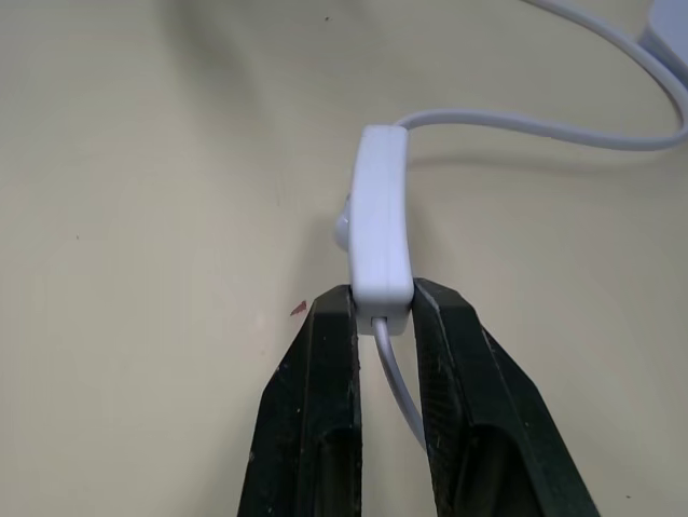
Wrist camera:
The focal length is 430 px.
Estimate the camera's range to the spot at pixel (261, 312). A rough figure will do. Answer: 0.15 meters.
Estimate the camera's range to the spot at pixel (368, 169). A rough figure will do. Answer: 0.11 meters.
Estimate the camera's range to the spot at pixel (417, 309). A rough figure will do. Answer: 0.09 meters.
